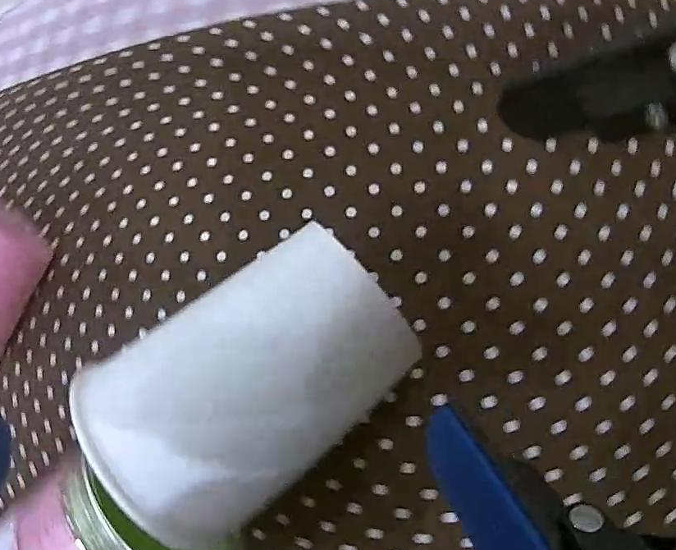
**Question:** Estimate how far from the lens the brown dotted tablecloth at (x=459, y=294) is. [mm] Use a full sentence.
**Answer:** From the viewpoint of this photo, the brown dotted tablecloth at (x=459, y=294) is 180 millimetres away.

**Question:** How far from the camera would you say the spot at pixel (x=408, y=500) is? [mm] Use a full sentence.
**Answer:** The distance from the camera to the spot at pixel (x=408, y=500) is 169 millimetres.

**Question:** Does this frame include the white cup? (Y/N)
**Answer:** Y

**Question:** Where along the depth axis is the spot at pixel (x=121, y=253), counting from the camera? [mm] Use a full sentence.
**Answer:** Looking through the camera, the spot at pixel (x=121, y=253) is about 217 millimetres away.

